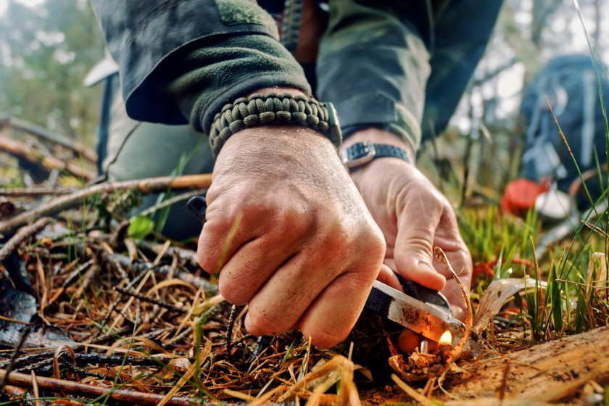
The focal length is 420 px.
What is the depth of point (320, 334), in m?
0.200
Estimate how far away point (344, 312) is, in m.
0.200
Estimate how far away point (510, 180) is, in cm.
77.2
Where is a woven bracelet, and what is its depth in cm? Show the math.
Location: (273, 115)
Endpoints: (214, 119), (336, 112)
Apparent span = sqrt((336 - 214)^2 + (119 - 112)^2) = 122 px
Actual span: about 6.8 cm
Distance from the camera = focal length * actual span / apparent span = 420 * 6.8 / 122 = 23.4 cm
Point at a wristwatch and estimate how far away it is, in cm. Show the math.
Location: (370, 154)
Endpoints: (341, 156), (407, 152)
Apparent span = sqrt((407 - 341)^2 + (156 - 152)^2) = 66 px
Actual span: about 5.9 cm
Distance from the camera = focal length * actual span / apparent span = 420 * 5.9 / 66 = 37.5 cm
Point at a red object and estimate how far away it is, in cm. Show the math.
Location: (520, 196)
Endpoints: (501, 208), (546, 185)
Apparent span = sqrt((546 - 501)^2 + (208 - 185)^2) = 51 px
Actual span: about 8.7 cm
Distance from the camera = focal length * actual span / apparent span = 420 * 8.7 / 51 = 71.6 cm
